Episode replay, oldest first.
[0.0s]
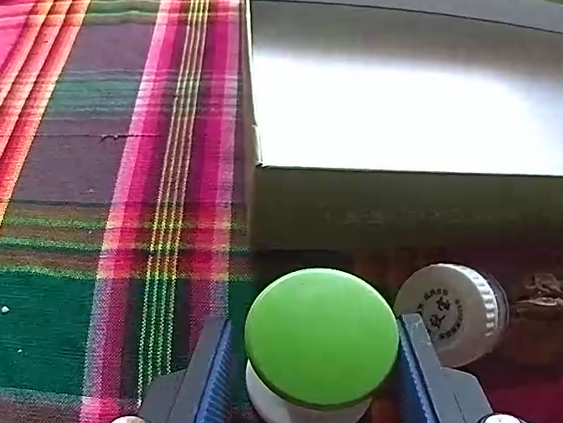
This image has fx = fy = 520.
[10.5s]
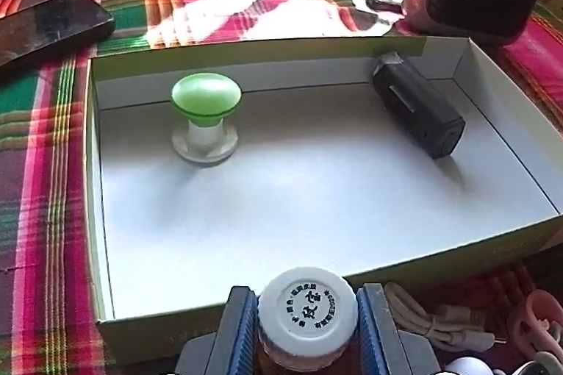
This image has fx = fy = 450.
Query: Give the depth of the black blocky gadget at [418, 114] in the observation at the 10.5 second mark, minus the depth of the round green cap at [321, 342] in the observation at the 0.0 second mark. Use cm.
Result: 13.5
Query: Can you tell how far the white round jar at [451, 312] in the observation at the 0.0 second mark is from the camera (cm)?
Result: 12.1
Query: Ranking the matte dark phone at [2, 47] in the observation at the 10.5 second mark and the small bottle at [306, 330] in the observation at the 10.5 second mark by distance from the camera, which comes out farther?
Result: matte dark phone
